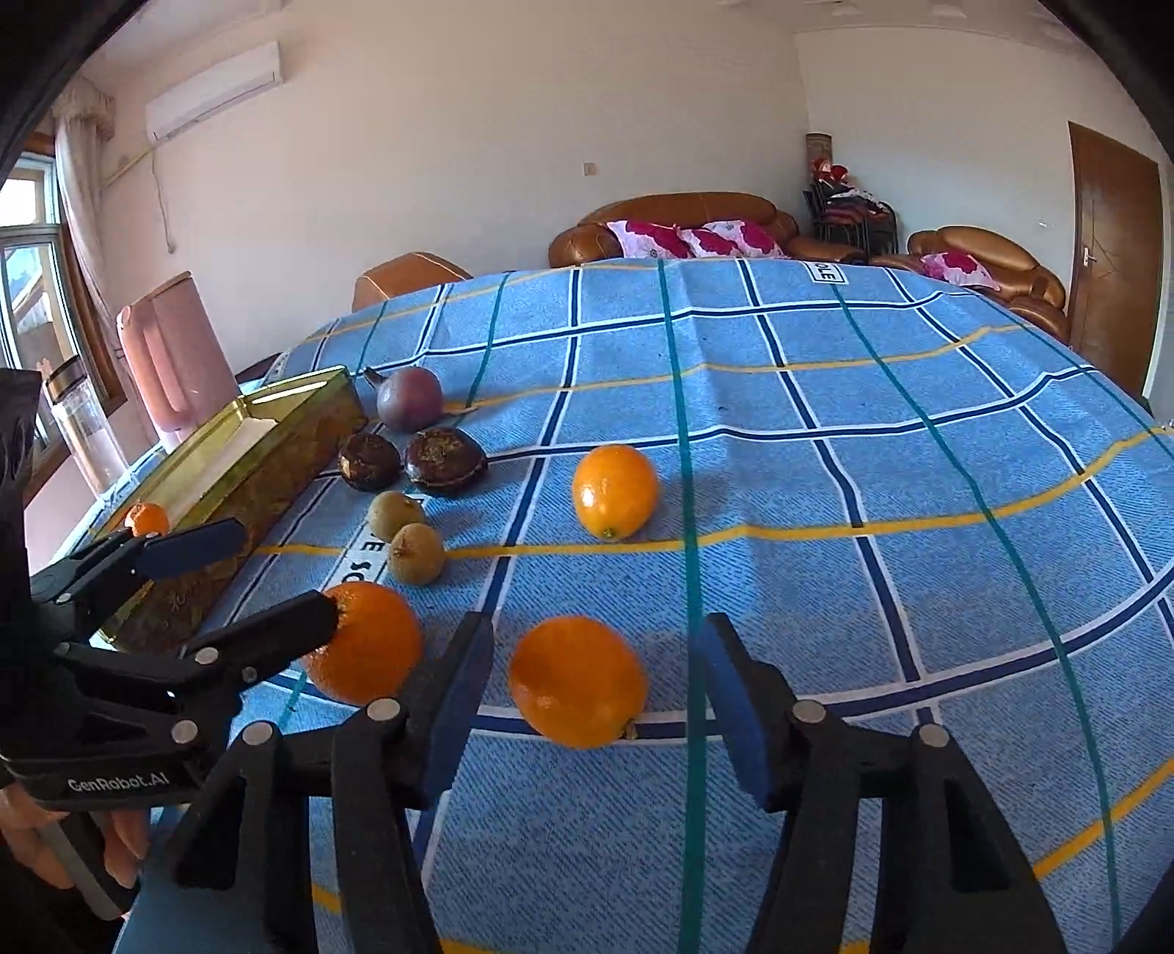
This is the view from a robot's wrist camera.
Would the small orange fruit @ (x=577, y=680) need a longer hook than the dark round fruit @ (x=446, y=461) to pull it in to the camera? no
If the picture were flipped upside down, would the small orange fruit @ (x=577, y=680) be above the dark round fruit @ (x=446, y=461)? yes
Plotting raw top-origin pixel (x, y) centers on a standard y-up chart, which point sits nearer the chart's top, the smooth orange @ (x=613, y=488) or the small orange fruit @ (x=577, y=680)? the small orange fruit
